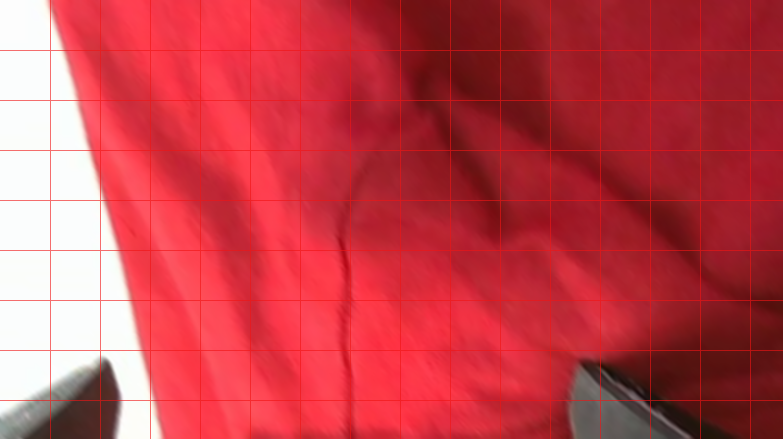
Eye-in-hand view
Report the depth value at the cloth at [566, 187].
About 13.7 cm
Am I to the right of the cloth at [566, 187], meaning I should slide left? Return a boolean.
False
